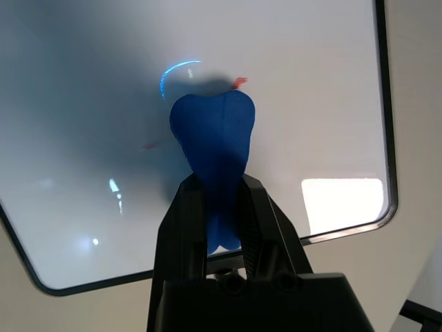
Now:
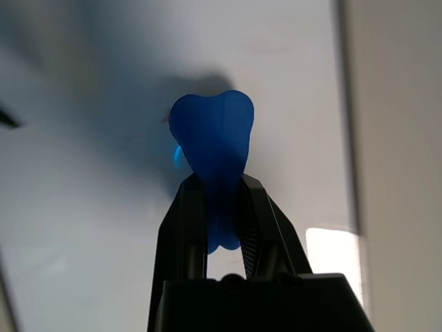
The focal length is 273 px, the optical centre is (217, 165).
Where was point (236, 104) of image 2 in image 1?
moved
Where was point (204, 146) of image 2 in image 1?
moved
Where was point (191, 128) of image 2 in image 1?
moved
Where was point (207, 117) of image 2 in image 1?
moved
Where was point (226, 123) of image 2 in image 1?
moved
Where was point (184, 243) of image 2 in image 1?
on the gripper
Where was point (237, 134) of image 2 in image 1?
moved
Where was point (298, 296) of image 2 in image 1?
on the gripper
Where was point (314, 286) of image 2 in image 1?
on the gripper
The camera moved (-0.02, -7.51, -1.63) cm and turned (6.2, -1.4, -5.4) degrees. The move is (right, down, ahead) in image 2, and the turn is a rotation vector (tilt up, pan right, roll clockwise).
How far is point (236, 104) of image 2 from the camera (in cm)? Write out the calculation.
In image 1: it moved, so can't triangulate
Depth ≈ 12.5 cm
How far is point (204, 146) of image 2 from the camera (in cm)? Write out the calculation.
In image 1: it moved, so can't triangulate
Depth ≈ 12.5 cm
